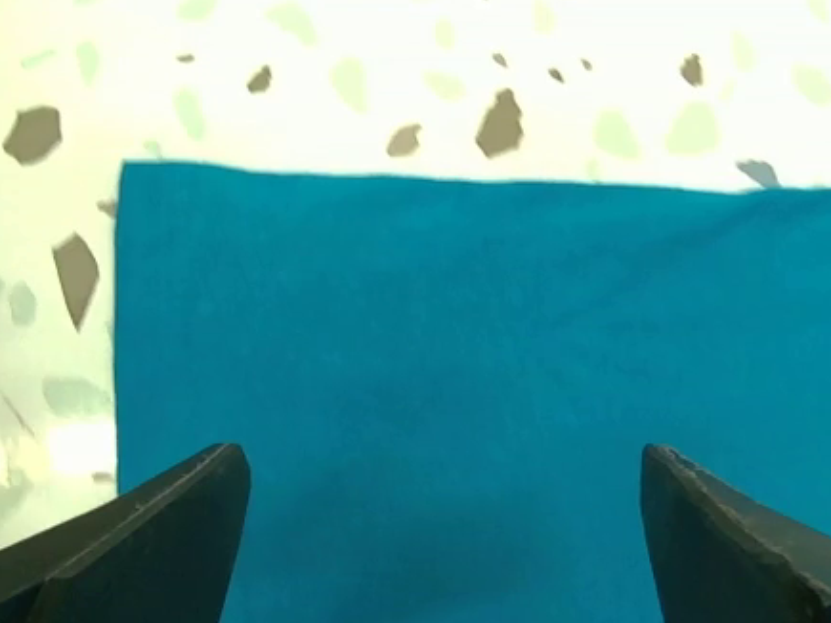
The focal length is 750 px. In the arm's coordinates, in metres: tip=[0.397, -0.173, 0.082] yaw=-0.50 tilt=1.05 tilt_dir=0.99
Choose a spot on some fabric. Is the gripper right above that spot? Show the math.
Fabric: pixel (442, 365)
Where the gripper would land: (416, 471)
Offset right in the image ≈ 0.007 m
Offset up in the image ≈ 0.031 m
Image right, in the arm's axes = (cos(yaw), sin(yaw)) = (cos(-0.50), sin(-0.50)) = (0.878, -0.479)
Image up, in the arm's axes = (-sin(yaw), cos(yaw)) = (0.479, 0.878)
Move = offset right × image right + offset up × image up = 0.007 × (0.878, -0.479) + 0.031 × (0.479, 0.878) = (0.021, 0.024) m
New position = tip + move = (0.397, -0.173) + (0.021, 0.024) = (0.418, -0.149) m
Distance to move = √(0.021² + 0.024²) = 0.032 m
Lined up (within 0.02 m)? 0.032 ≥ 0.02, so no
